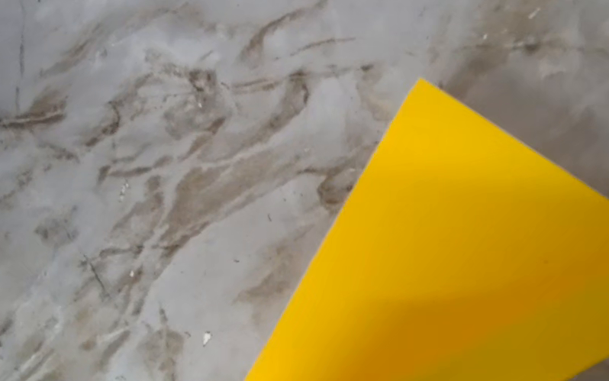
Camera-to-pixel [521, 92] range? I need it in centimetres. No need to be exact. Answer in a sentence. Pixel [521, 92] lies at roughly 14cm from the camera.
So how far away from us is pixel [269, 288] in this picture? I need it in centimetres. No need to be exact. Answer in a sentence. The estimated depth of pixel [269, 288] from the camera is 16cm.
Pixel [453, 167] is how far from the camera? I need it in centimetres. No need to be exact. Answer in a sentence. The distance between the lens and pixel [453, 167] is 12cm.
